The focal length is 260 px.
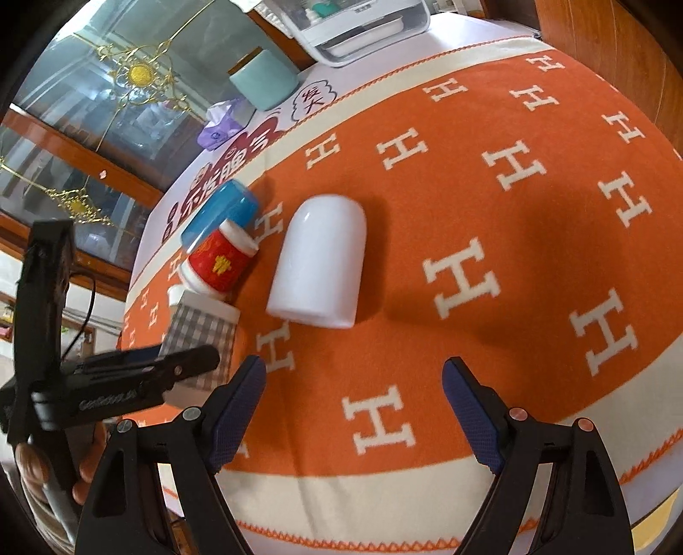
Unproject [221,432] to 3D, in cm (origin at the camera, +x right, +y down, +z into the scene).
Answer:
(-4.3, 4.6, 6.9)

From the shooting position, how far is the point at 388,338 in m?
0.19

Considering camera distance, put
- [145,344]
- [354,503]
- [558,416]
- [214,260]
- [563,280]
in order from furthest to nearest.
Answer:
[145,344]
[214,260]
[354,503]
[563,280]
[558,416]

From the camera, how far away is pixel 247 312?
26.9 centimetres

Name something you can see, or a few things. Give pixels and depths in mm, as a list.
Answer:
- teal canister (264, 79): 369 mm

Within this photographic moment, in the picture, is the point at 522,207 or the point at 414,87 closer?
the point at 522,207

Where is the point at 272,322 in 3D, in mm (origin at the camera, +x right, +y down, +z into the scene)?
(-78, 28, 246)

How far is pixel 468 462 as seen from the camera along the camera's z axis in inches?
5.27

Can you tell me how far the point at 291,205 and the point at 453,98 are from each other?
231mm

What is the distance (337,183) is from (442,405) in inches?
9.03

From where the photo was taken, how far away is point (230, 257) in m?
0.25

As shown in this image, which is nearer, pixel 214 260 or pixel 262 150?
pixel 214 260

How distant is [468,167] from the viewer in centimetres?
19.3

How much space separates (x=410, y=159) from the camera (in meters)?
0.22

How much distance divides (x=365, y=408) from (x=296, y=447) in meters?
0.08

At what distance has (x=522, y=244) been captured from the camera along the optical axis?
0.516 feet

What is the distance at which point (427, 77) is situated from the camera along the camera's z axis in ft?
0.83

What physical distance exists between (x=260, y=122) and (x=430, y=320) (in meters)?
0.52
